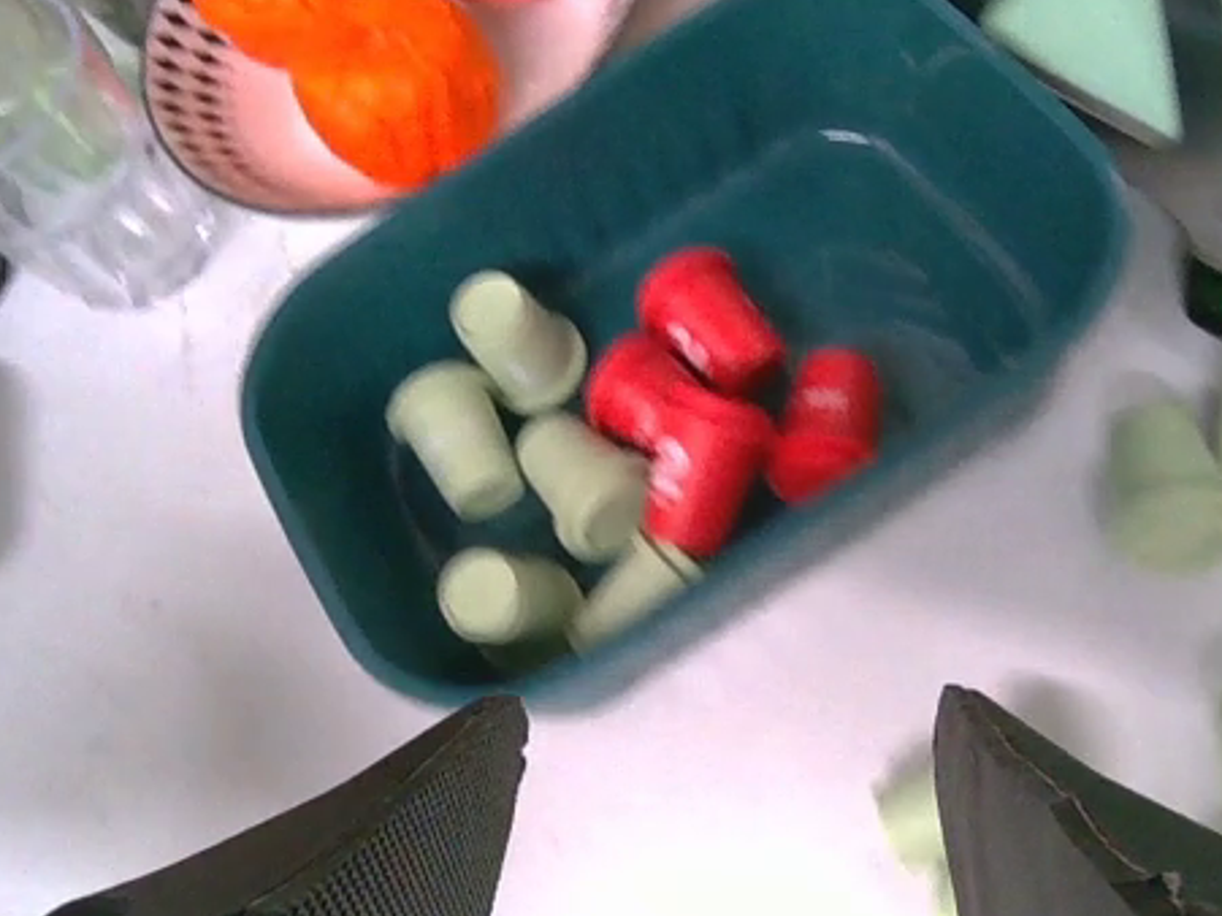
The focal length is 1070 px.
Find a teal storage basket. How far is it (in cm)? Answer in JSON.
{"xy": [911, 207], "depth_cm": 35.8}
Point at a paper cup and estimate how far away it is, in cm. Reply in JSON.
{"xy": [440, 413], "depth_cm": 33.6}
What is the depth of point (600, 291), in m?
0.37
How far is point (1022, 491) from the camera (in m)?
0.33
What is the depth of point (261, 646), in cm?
35.8
